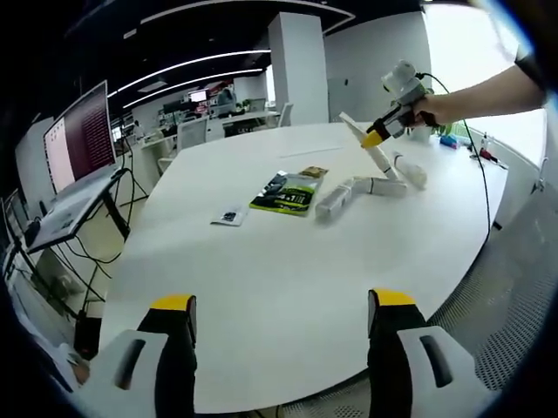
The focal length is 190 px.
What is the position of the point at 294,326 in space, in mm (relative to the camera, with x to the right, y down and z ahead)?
(13, 124, 166)

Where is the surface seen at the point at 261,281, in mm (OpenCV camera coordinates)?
(-27, 92, 220)

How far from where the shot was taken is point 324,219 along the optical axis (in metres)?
0.31

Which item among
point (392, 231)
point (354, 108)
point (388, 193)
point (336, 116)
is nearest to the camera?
point (392, 231)

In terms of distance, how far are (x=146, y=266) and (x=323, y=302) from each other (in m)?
0.29

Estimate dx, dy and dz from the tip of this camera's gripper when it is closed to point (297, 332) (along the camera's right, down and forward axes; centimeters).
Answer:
(1.9, 7.7, 3.6)

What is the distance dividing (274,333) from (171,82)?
22.440 feet

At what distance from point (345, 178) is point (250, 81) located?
6.43 m

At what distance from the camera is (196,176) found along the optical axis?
55.0cm

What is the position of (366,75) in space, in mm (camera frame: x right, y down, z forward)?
(1517, -2406, 2416)

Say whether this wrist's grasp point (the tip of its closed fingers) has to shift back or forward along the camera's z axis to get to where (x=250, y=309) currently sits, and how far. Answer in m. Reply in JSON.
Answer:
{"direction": "forward", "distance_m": 0.063}

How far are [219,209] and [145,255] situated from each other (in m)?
0.18

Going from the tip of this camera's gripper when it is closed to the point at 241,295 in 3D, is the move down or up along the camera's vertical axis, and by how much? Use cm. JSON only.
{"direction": "down", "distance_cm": 5.5}

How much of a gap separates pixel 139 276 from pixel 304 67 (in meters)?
3.33

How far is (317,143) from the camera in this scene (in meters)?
0.72

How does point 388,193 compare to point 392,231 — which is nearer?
point 392,231

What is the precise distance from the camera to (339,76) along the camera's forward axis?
3.00m

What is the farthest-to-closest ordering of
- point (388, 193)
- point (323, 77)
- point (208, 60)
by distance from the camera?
point (208, 60), point (323, 77), point (388, 193)

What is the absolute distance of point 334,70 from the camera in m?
3.07

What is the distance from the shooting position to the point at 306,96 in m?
2.67

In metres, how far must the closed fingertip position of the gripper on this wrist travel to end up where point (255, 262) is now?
0.13

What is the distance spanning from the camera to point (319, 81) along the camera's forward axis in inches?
102.00

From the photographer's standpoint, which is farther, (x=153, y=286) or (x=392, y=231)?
(x=392, y=231)

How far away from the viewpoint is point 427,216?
0.922 feet

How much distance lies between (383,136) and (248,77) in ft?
21.22

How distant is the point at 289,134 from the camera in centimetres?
91.7

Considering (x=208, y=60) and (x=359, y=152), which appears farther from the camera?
(x=208, y=60)
